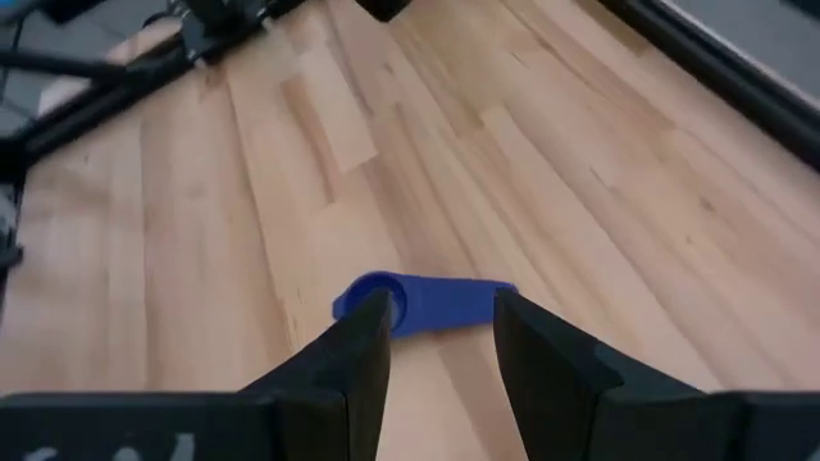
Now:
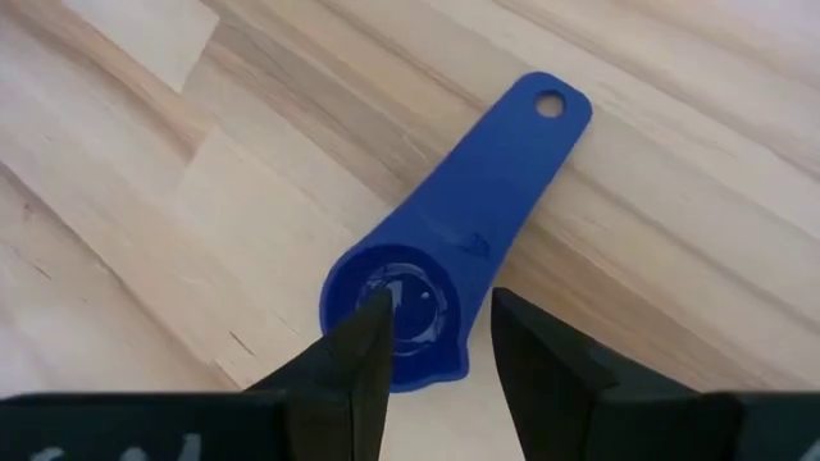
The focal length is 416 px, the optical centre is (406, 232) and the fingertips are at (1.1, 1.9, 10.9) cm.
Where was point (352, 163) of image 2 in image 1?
[398, 243]
